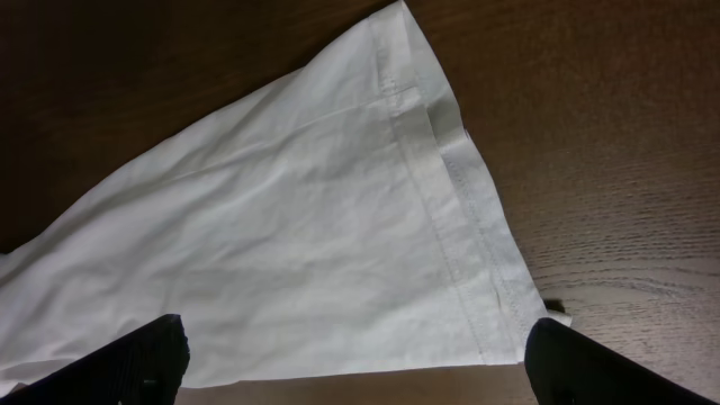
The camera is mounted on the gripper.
How far away from the viewer does the white fabric located at (300, 226) sit? I need it in cm. Leave out the unit.
Answer:
25
How far to the left or right of where the gripper is pointing is the white fabric located at (300, 226)? I need it in cm.
Answer:
left by 4
